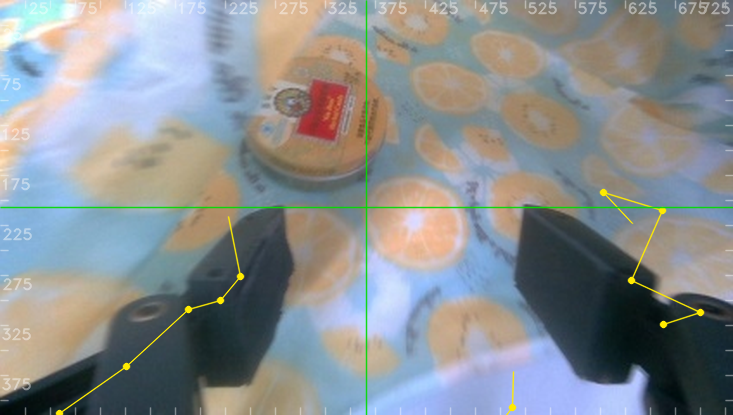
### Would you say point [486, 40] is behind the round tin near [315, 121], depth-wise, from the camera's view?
yes

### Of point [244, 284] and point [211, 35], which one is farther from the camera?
point [211, 35]

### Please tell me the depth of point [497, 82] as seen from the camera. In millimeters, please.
roughly 241mm

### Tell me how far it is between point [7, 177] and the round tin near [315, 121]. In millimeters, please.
roughly 137mm

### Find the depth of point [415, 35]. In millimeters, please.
roughly 248mm

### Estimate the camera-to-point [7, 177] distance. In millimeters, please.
roughly 164mm

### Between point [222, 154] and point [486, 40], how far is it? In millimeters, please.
roughly 194mm

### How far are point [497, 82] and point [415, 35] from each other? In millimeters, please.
roughly 62mm

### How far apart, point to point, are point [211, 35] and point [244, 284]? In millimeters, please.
roughly 200mm

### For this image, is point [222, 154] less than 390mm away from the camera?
yes

